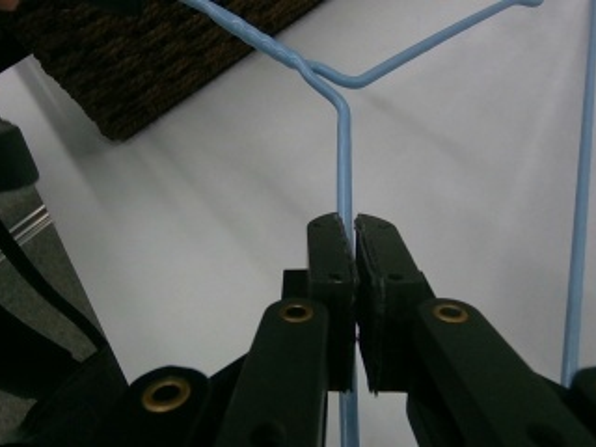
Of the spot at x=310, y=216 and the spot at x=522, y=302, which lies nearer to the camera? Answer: the spot at x=522, y=302
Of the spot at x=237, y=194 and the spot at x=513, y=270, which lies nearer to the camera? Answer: the spot at x=513, y=270
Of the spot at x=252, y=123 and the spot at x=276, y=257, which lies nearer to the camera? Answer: the spot at x=276, y=257
